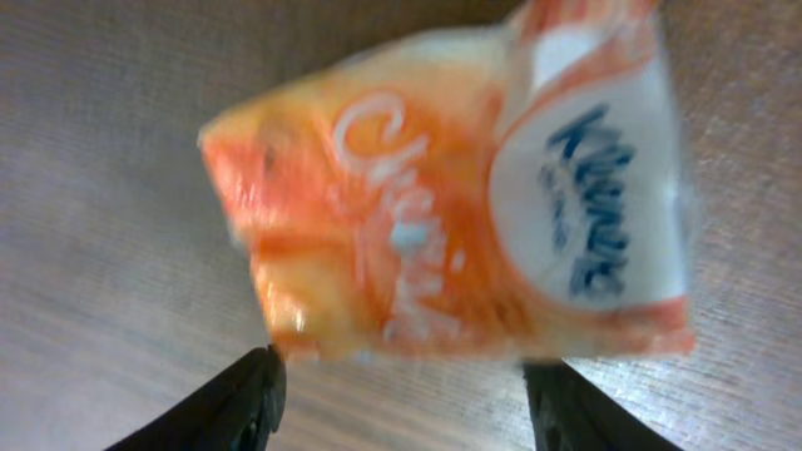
Query: vertical distance from gripper axis to the orange tissue pack at (437, 188) (end-effector frame)? Tell me briefly.
Result: Go 46 millimeters up.
Query: For alignment with the orange tissue pack at (437, 188), what lateral step should the arm take? Tell me briefly.
Result: 8 millimeters to the right.
